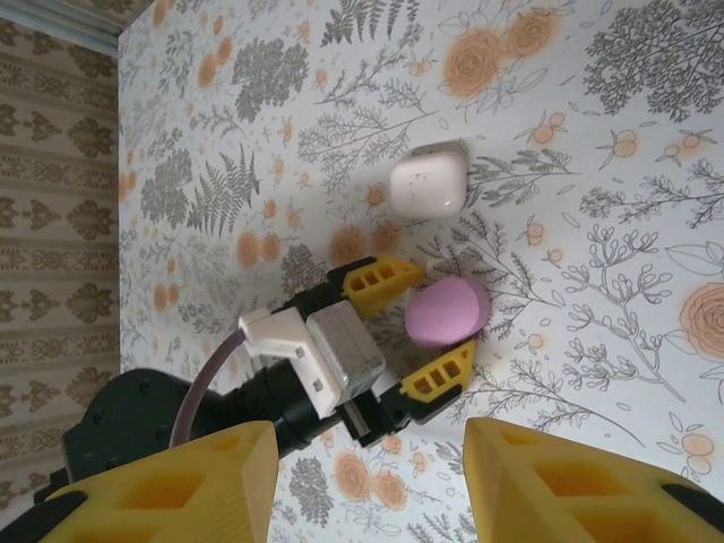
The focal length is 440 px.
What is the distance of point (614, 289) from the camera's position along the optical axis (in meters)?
0.25

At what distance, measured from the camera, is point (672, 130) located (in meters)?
0.23

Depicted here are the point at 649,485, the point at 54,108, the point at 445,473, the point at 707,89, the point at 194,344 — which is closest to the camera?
the point at 649,485

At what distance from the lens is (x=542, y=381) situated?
0.901ft

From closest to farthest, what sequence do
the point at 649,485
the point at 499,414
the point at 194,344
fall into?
the point at 649,485, the point at 499,414, the point at 194,344

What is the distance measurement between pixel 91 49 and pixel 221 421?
798mm

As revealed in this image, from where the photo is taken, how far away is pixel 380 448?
35.8cm

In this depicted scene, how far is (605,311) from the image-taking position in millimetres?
252

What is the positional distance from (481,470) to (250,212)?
431 millimetres

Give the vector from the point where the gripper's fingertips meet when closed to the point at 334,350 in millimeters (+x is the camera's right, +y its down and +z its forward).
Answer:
(-16, 2, 120)

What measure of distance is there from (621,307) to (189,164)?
1.675 ft

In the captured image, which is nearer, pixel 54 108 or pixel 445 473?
pixel 445 473

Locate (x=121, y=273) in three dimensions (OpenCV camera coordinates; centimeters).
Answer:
(-39.2, 0.3, 70.6)

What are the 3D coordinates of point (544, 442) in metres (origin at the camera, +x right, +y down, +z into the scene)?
(0.031, 0.030, 0.076)

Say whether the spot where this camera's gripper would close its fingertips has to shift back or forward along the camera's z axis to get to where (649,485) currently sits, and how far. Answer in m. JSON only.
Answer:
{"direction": "back", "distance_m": 0.031}

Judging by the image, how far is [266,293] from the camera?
456mm

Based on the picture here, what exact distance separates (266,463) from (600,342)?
0.23 m

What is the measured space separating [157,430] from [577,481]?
0.20 m

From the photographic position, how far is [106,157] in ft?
2.53

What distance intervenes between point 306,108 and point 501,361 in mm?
290

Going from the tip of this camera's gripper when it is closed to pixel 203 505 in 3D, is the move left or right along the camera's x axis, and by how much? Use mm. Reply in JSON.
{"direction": "left", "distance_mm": 23}

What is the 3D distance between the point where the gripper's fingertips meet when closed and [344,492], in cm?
33.0

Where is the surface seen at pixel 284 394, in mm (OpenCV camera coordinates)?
(-48, 73, 262)

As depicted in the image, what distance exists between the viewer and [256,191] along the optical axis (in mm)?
469

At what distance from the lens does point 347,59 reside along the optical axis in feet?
1.26

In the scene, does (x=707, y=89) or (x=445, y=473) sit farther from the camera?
(x=445, y=473)
